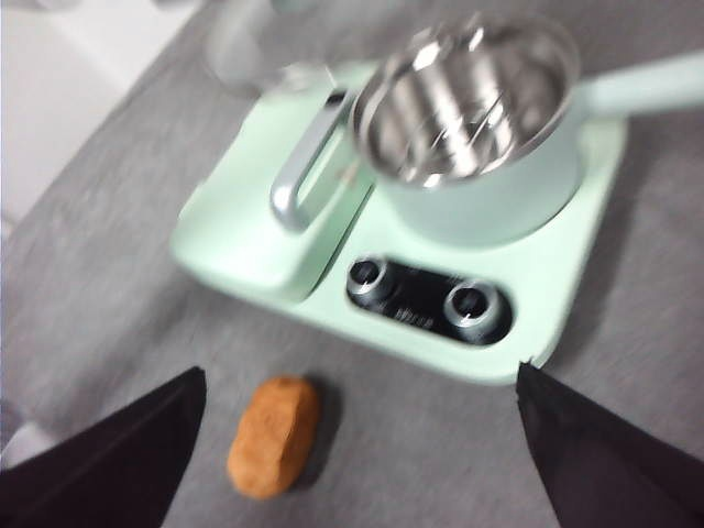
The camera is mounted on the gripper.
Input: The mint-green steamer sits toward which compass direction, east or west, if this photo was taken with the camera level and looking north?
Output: west
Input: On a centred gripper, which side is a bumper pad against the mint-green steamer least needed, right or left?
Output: right
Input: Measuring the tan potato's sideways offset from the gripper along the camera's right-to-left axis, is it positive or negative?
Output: positive
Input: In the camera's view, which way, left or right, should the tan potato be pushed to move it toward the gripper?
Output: right
